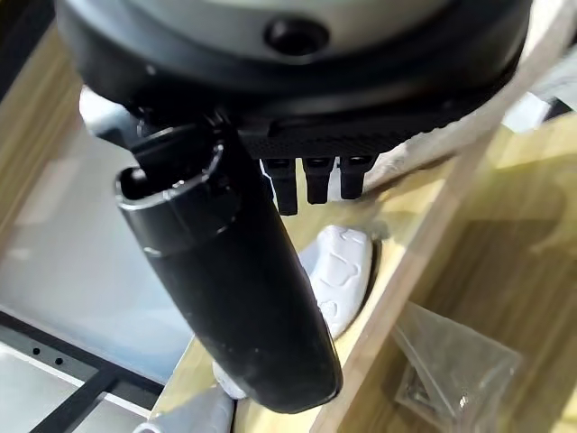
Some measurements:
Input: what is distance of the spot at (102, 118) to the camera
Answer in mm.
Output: Close to 55mm.
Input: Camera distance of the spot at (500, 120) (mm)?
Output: Depth: 121mm.
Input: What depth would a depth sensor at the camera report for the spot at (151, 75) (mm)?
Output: Somewhere near 46mm.
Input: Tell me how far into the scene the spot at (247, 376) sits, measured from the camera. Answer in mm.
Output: Looks like 72mm.
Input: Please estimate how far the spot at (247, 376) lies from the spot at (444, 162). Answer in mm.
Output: The distance is about 131mm.
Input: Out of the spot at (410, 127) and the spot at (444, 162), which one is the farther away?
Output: The spot at (444, 162) is the more distant one.
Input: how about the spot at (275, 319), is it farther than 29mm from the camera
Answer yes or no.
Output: yes
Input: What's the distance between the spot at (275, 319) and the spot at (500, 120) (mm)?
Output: 133mm or so.
